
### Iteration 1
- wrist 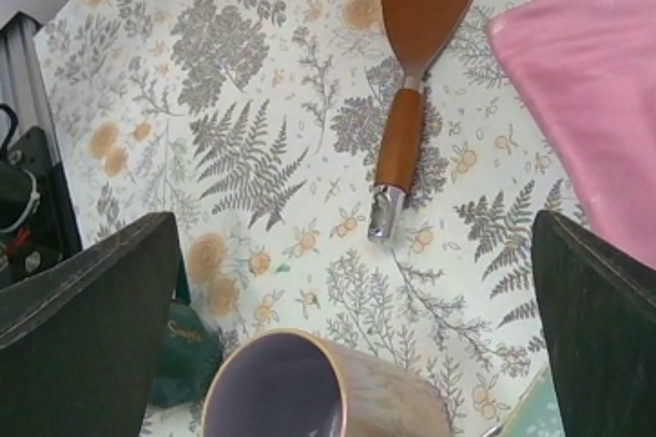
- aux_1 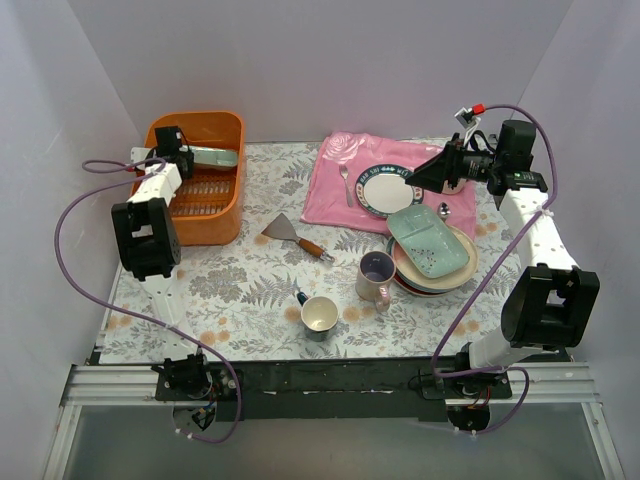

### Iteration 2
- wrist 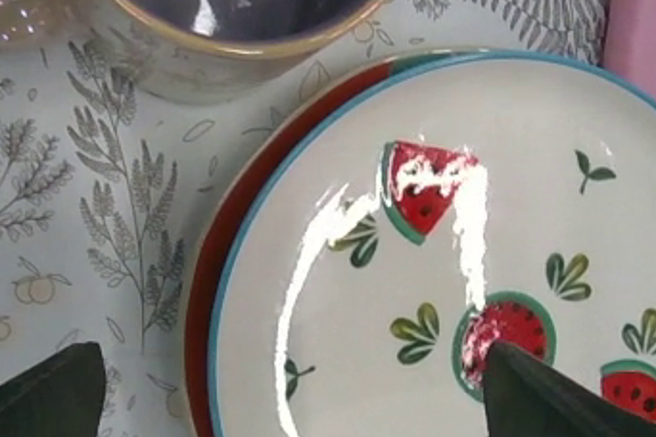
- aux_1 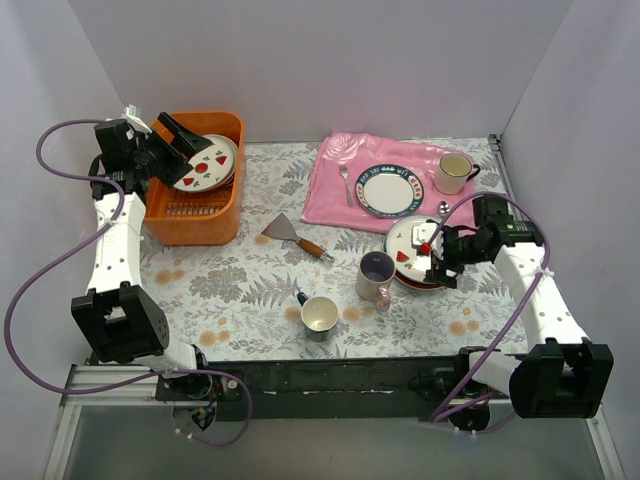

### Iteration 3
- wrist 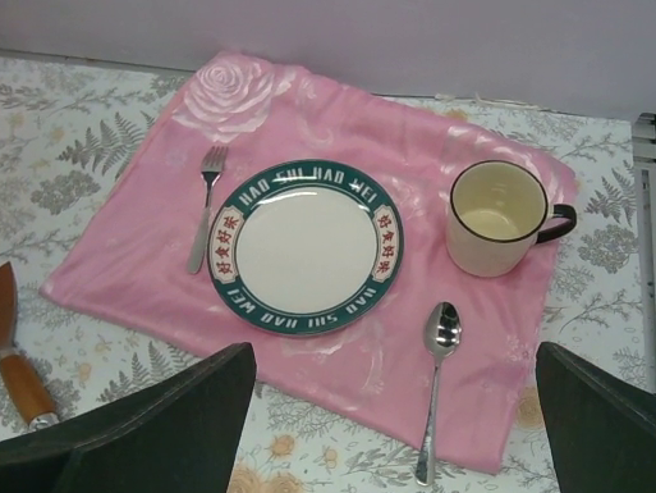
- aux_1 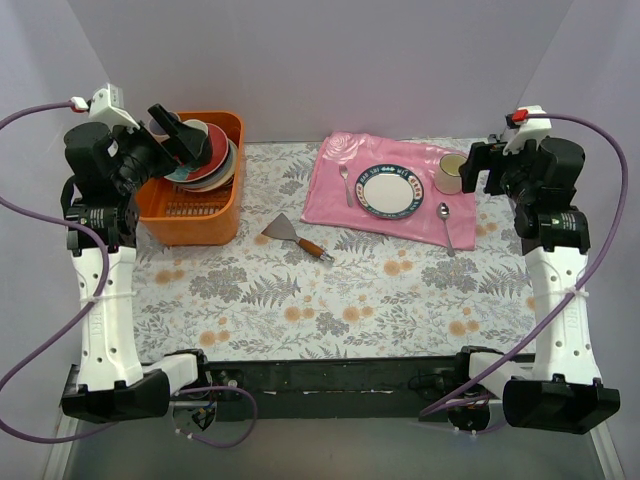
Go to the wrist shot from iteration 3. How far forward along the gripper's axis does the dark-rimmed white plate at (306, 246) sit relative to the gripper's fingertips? about 29.2 cm
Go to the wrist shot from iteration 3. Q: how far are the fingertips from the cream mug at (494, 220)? about 39.8 cm
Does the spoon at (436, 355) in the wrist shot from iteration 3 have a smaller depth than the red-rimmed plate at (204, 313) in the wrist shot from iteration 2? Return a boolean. false
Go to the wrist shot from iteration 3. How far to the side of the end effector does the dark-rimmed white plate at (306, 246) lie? 9.6 cm left
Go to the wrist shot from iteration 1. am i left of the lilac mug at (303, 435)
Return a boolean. false
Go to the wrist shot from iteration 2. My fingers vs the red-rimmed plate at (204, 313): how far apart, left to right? 3.0 cm left
